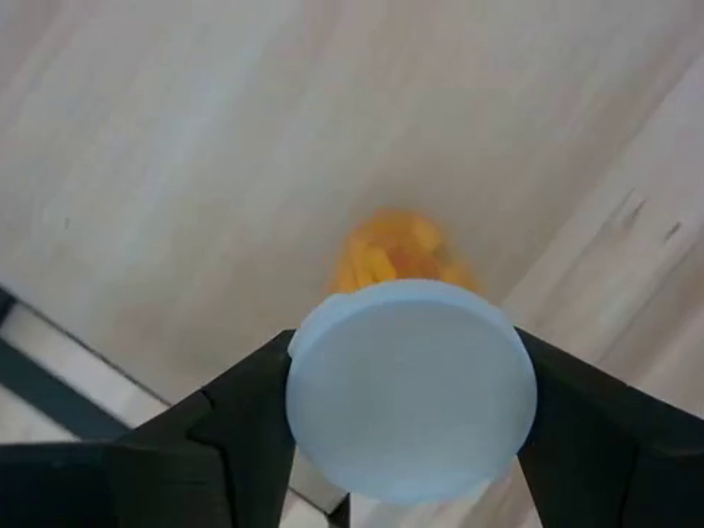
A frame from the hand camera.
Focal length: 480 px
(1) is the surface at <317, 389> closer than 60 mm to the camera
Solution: no
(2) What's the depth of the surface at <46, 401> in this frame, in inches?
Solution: 4.9 in
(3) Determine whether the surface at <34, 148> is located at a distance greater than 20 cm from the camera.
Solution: no
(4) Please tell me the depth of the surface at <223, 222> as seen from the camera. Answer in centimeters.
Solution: 14.9 cm
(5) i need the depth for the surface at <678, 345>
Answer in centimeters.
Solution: 30.1 cm
